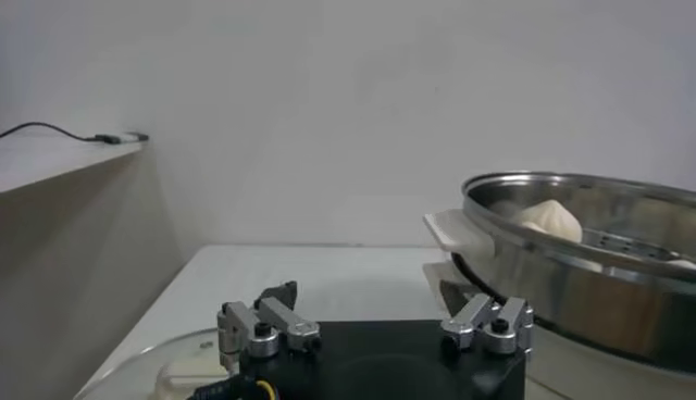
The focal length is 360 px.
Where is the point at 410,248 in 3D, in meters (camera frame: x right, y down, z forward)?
(0.125, 0.095, 0.757)

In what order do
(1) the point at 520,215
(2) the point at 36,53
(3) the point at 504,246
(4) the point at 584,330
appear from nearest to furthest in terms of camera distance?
(4) the point at 584,330 < (3) the point at 504,246 < (1) the point at 520,215 < (2) the point at 36,53

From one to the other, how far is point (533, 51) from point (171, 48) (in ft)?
2.15

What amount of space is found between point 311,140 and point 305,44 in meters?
0.17

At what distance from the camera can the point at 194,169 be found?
69.1cm

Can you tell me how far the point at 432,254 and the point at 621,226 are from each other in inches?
13.57

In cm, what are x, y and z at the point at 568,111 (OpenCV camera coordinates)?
(42.6, -18.1, 69.7)

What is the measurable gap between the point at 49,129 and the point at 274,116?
411 mm

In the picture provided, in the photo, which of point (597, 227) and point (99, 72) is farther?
point (99, 72)

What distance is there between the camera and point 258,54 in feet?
2.08

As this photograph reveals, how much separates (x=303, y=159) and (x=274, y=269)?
0.709ft

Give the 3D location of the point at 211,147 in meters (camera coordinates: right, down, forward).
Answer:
(-0.267, -0.107, 0.680)

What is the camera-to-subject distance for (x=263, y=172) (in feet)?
2.30

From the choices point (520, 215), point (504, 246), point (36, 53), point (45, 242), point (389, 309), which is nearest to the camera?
point (504, 246)

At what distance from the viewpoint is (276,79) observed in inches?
25.54

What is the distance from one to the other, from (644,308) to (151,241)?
0.78m

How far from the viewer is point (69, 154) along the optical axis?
1.677ft

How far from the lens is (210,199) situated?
0.71 m

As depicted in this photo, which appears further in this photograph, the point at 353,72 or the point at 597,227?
the point at 353,72

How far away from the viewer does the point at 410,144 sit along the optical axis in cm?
70.1

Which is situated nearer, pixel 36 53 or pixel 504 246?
pixel 504 246

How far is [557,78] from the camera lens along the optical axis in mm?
676

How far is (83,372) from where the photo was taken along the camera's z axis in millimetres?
811
